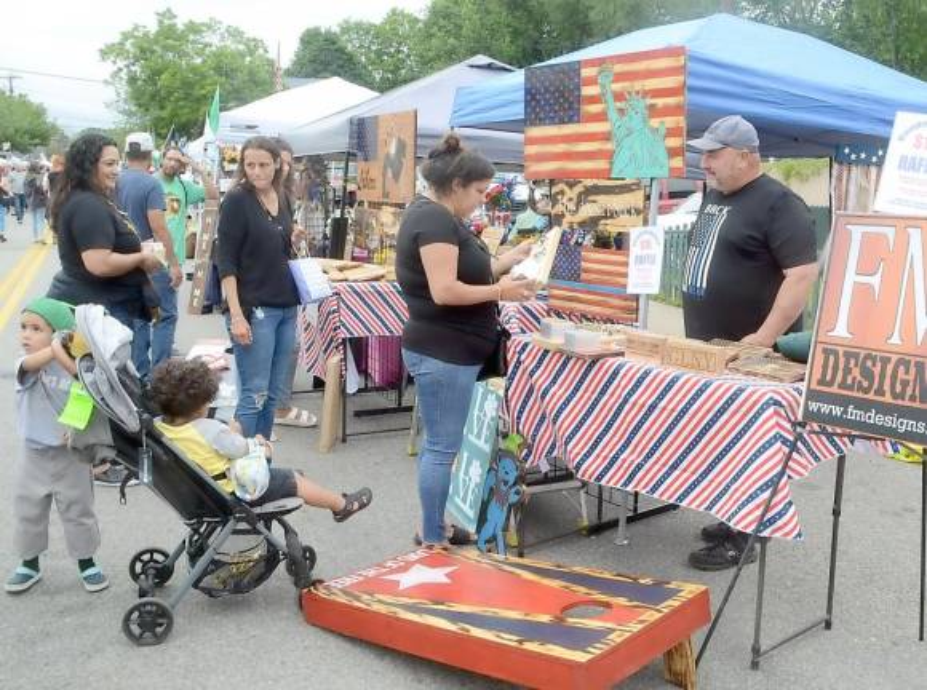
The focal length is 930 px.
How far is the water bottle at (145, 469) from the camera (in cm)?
338.3
